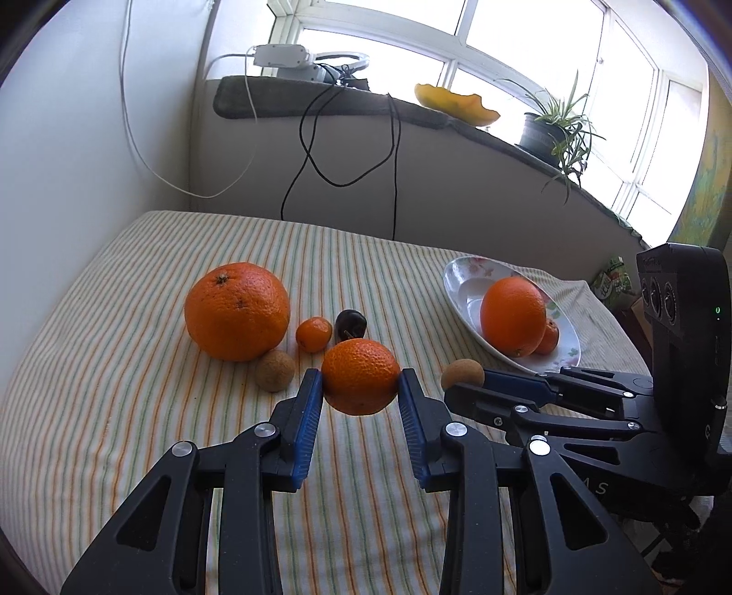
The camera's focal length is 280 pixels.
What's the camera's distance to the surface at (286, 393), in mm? 172 mm from the camera.
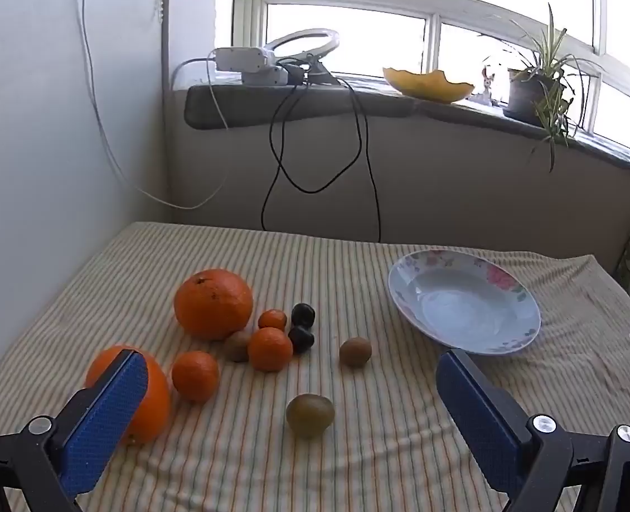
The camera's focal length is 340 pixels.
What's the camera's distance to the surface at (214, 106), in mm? 562 mm from the camera.
